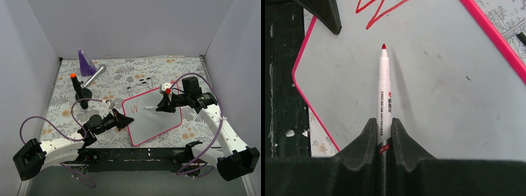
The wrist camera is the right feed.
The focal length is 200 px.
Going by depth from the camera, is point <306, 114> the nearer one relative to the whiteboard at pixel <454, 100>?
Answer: No
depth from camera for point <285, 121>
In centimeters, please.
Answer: It's 35.9 cm away.
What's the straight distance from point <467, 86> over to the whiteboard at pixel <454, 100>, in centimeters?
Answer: Just about 1.7 cm.
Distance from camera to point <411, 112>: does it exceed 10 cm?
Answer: Yes
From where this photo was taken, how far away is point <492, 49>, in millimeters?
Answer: The depth is 137 mm.
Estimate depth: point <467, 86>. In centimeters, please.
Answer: Roughly 15.5 cm.
